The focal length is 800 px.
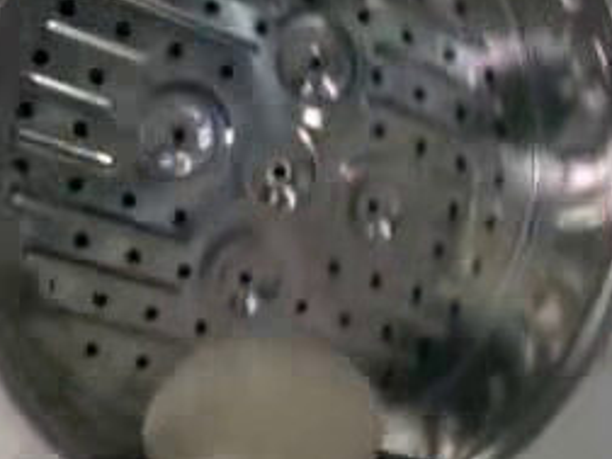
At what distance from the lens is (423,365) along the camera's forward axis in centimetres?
37.3

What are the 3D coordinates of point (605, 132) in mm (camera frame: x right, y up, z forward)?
(125, 40, 354)

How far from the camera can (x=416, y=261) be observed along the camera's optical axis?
1.232ft

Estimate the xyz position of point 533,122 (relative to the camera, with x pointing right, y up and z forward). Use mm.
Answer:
(101, 47, 374)

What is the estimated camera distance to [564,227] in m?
0.368

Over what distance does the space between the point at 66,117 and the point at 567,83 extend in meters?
0.215

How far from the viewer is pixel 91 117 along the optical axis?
1.073ft

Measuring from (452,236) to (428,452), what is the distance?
10.0 centimetres

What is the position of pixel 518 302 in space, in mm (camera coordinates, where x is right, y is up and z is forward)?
(95, -34, 370)

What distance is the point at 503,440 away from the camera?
34.6 centimetres

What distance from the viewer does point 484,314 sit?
374 millimetres

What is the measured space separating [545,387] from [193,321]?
0.508 ft

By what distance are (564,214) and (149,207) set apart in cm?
18.4

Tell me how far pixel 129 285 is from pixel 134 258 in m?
0.012

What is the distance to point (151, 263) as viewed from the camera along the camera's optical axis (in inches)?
13.30

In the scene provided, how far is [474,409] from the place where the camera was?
356 mm

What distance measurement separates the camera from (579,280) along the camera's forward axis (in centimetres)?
35.8
